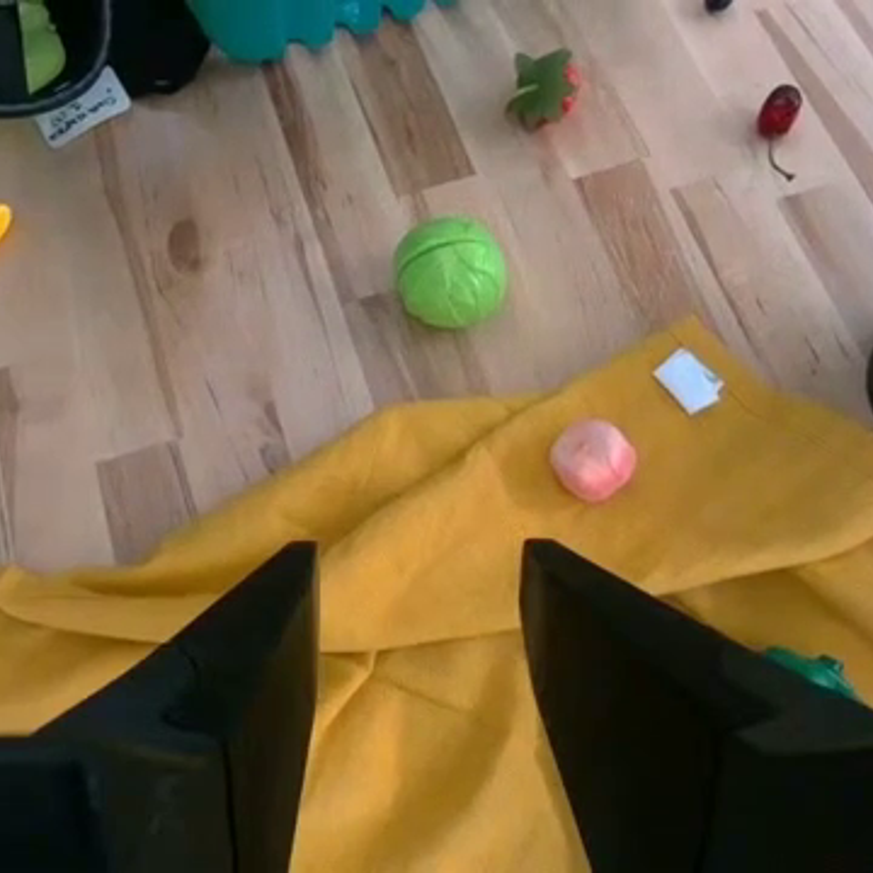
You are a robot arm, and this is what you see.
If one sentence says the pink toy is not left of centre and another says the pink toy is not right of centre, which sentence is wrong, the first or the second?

The second.

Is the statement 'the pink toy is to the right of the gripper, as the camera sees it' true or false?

True.

